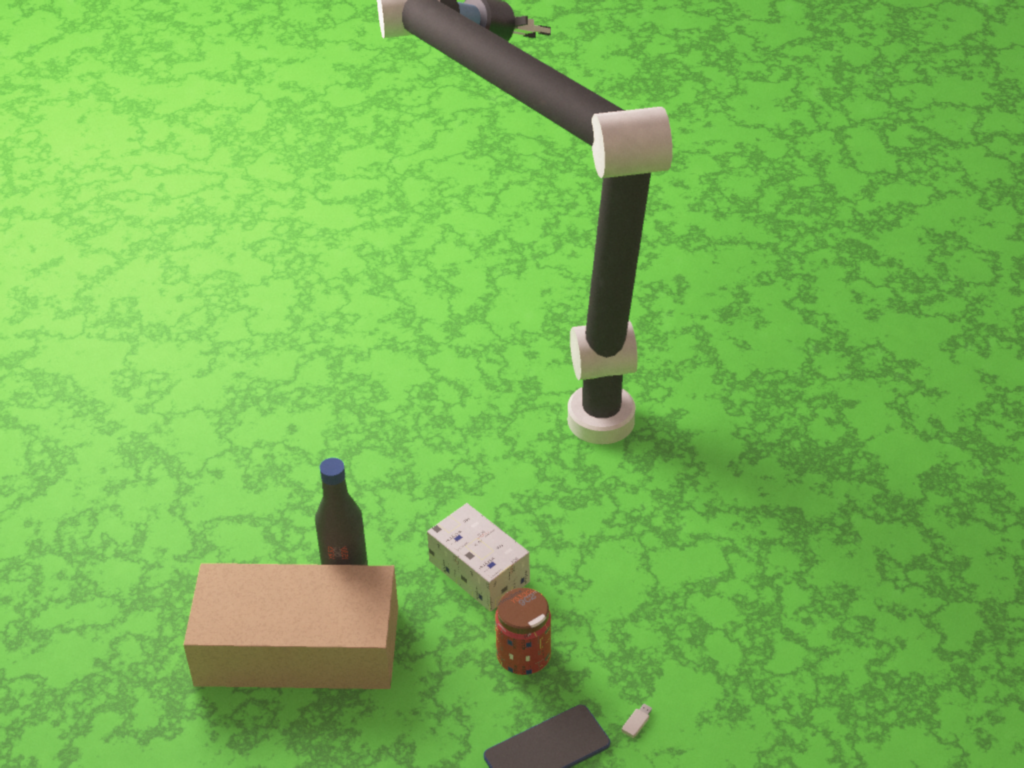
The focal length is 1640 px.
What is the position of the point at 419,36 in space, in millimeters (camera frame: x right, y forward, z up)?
(-123, 2187, 463)

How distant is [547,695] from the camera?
79.62 inches

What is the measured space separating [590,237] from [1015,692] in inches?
40.13

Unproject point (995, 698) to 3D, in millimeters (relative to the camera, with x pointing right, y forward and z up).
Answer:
(593, 2011, -386)

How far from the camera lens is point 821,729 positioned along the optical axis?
198.2 cm

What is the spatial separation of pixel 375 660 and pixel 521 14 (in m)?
1.572

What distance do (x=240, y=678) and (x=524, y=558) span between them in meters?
0.387

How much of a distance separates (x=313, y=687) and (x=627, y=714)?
1.277 ft

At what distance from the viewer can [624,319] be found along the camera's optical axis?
7.104 ft

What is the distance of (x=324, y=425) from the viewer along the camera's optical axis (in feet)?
7.751

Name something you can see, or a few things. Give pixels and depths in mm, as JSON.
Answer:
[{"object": "USB stick", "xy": [637, 721], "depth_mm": 1985}, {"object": "box", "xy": [478, 556], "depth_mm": 2104}]

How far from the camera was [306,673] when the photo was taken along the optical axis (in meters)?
2.013

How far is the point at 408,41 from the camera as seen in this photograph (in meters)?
3.088

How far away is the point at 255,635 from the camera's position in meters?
1.988

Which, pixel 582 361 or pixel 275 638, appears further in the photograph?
pixel 582 361

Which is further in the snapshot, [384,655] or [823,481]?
[823,481]

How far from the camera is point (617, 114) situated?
1.877 m
